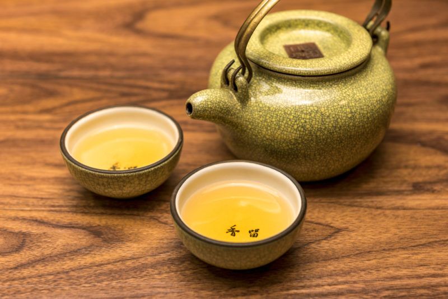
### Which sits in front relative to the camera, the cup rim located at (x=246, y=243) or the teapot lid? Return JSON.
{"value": "cup rim"}

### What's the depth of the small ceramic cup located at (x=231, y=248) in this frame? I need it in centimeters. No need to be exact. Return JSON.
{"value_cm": 42}

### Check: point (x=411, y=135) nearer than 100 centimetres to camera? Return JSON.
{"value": true}

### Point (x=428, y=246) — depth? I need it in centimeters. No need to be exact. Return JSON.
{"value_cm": 47}

